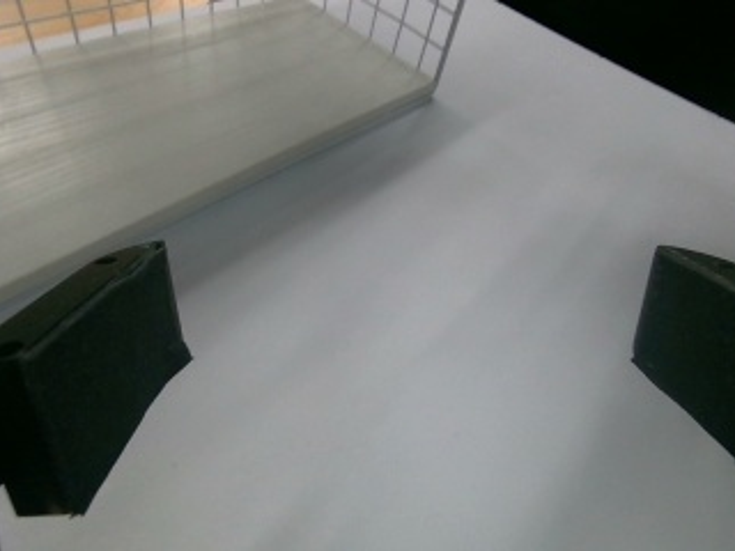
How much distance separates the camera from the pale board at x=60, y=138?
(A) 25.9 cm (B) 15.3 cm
A

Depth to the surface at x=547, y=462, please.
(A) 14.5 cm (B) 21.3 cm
B

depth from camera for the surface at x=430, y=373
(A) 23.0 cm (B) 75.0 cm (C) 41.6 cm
A

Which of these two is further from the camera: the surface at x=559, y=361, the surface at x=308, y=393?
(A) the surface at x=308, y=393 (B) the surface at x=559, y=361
B

